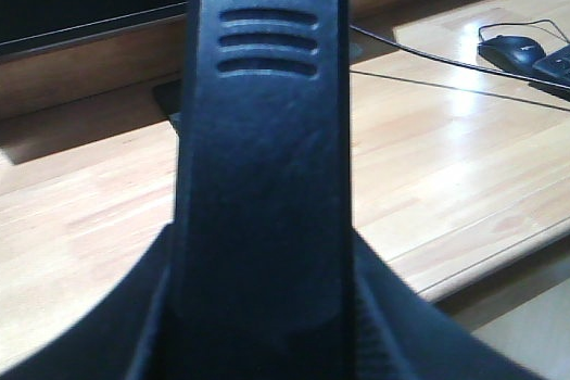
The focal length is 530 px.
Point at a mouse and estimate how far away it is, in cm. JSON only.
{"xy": [511, 50], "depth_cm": 75.4}
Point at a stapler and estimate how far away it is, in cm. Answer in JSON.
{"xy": [262, 126], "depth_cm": 9.8}
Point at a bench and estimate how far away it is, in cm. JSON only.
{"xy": [466, 159], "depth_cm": 59.7}
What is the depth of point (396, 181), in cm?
57.3
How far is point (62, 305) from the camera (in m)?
0.47
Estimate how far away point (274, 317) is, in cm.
8.9
